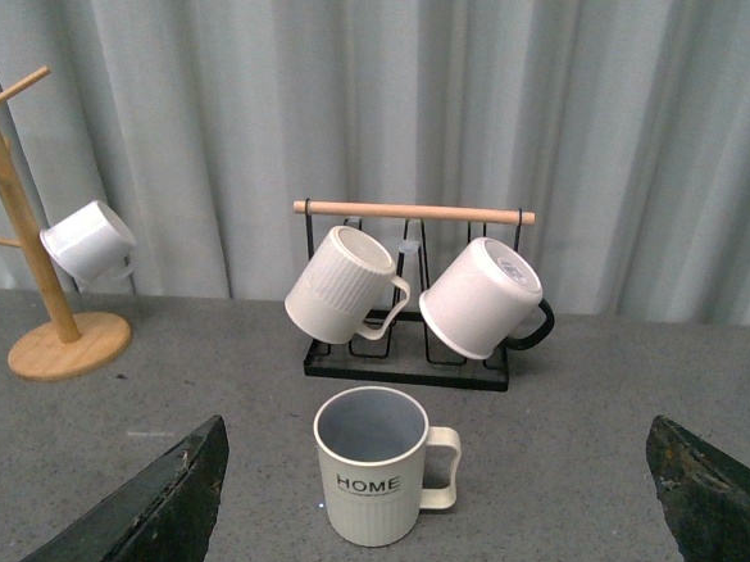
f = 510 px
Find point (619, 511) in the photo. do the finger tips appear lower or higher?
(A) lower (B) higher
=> (B) higher
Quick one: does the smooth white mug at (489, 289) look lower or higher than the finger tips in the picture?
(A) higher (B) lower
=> (A) higher
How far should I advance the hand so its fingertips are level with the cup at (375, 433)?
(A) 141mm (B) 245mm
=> (B) 245mm
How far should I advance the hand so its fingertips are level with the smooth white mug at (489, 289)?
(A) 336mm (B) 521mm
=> (A) 336mm
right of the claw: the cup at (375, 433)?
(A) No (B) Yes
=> (A) No
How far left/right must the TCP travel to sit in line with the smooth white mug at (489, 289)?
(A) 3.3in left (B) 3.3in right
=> (B) 3.3in right
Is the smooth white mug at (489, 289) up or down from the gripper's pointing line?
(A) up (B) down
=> (B) down
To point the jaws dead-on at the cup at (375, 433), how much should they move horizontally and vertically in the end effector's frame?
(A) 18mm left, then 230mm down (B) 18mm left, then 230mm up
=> (A) 18mm left, then 230mm down
